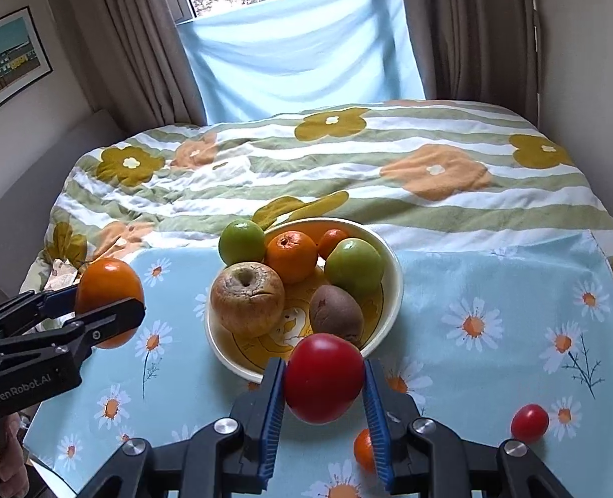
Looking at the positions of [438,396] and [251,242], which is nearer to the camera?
[438,396]

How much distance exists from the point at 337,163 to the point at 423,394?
746 mm

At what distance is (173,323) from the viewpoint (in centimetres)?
35.3

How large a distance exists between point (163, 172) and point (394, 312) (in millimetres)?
1197

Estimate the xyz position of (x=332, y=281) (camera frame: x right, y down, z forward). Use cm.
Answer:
(2.5, 3.1, 29.0)

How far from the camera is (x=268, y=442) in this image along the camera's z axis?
2.82 inches

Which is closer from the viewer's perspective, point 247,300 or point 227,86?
point 247,300

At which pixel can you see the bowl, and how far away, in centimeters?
(394, 274), 27.8 centimeters

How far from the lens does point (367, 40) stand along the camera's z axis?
1197 millimetres

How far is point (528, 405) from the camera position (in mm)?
170

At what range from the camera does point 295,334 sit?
29.1cm

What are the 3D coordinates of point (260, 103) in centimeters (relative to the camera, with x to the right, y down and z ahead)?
(-24.8, -78.2, 149.8)

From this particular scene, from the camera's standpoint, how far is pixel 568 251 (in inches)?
10.99

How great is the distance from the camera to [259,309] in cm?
26.1

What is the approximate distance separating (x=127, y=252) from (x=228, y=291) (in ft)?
2.499

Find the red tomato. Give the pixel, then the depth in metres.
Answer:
(324, 378), 0.105 metres

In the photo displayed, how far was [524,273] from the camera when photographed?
10.85 inches

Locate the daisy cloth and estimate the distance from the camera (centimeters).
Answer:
(512,289), 26.7 centimeters

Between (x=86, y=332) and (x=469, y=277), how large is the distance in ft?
1.092

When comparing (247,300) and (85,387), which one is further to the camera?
(85,387)
